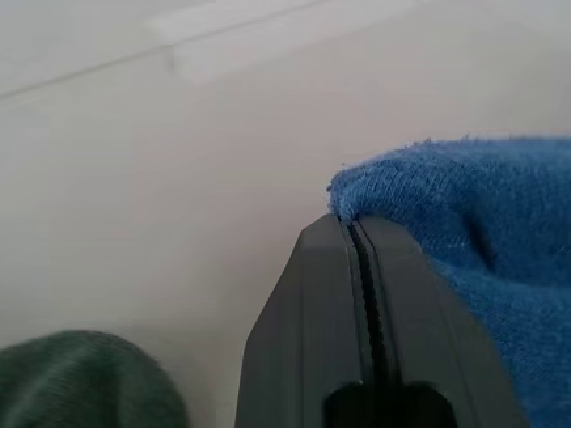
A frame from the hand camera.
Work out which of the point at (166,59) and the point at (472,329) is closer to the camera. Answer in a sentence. The closer one is the point at (472,329).
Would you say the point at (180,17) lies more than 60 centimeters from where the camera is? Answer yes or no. no
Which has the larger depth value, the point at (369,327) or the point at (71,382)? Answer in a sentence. The point at (71,382) is deeper.
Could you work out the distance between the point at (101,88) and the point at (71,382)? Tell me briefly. Estimated: 13.4 centimeters.
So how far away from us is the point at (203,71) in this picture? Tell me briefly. Maybe 22.6 centimeters.
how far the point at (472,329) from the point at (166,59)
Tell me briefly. About 20.1 centimeters.
